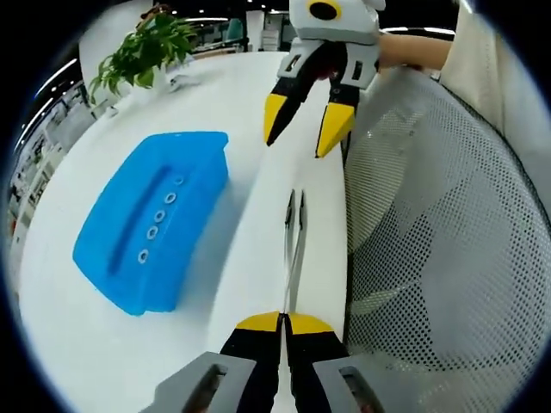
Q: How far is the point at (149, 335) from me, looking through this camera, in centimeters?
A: Looking through the camera, the point at (149, 335) is about 10.3cm away.
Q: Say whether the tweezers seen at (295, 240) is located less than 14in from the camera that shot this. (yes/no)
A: Yes.
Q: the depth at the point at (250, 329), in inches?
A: The z-distance from the camera to the point at (250, 329) is 3.2in.
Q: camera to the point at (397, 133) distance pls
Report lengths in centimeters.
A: From the viewpoint of this photo, the point at (397, 133) is 18.7cm away.
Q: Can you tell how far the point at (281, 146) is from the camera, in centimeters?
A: The range from the camera to the point at (281, 146) is 22.5cm.
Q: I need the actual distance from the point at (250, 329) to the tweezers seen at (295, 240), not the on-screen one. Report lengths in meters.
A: As the crow flies, the point at (250, 329) to the tweezers seen at (295, 240) is 0.091m.
